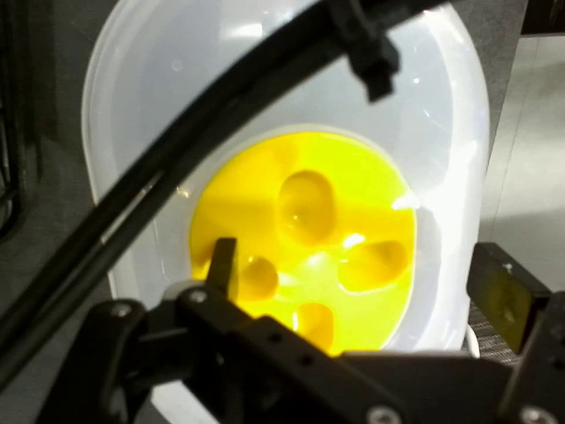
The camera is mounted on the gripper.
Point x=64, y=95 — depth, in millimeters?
241 millimeters
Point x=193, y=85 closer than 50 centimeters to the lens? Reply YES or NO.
YES
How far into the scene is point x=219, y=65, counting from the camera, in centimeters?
22.6 centimeters
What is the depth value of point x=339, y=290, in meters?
0.177 meters
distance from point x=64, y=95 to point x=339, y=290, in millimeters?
187 millimeters
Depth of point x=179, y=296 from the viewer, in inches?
4.4 inches
